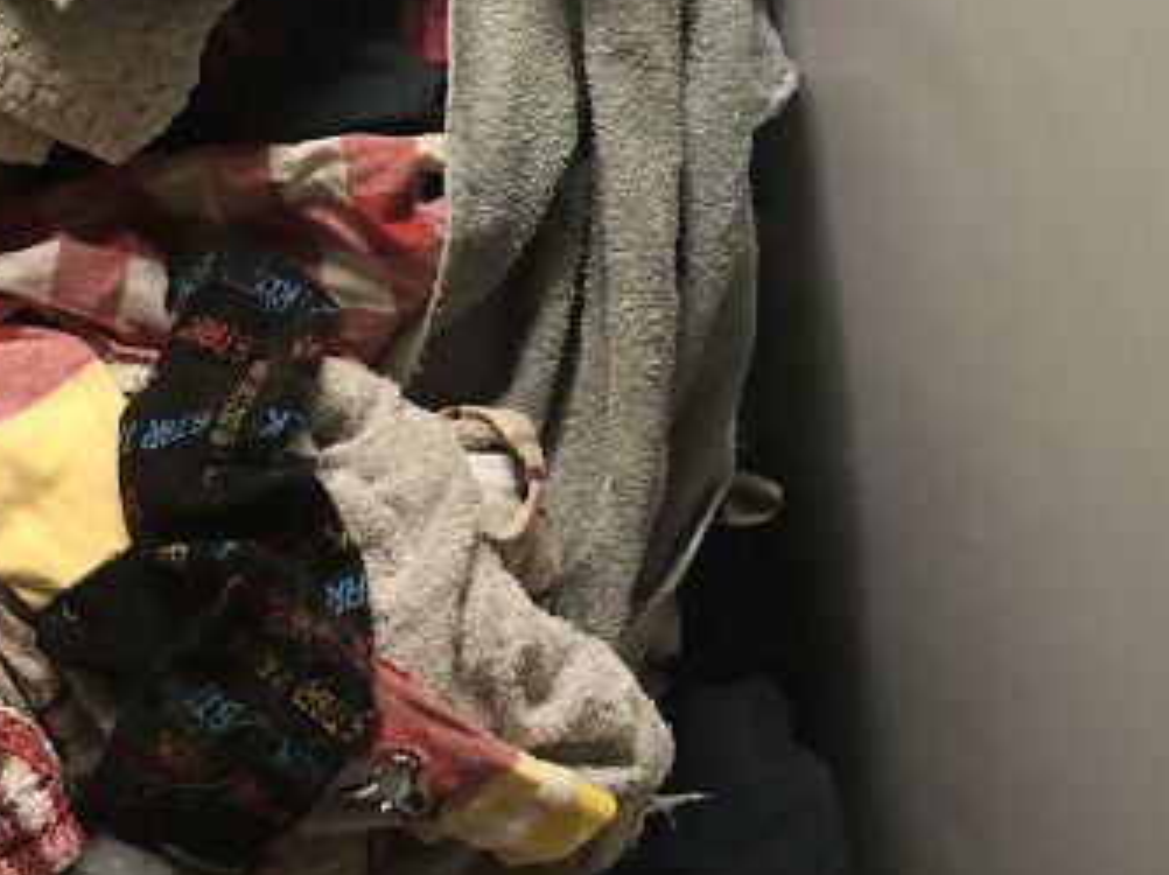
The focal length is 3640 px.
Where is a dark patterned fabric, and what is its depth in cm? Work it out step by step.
Location: (225, 579)
Opposite edges: (211, 859), (246, 250)
Size in the image = sqrt((246 - 211)^2 + (859 - 250)^2) = 610 px
True size: about 30.3 cm
Distance from the camera = focal length * true size / size in the image = 3640 * 30.3 / 610 = 180.8 cm
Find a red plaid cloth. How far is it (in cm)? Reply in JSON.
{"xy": [85, 295], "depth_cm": 192.3}
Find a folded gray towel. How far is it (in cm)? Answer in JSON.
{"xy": [610, 78], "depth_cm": 193.0}
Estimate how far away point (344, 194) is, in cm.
193.6
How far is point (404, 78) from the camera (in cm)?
198.4
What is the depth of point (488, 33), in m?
1.900
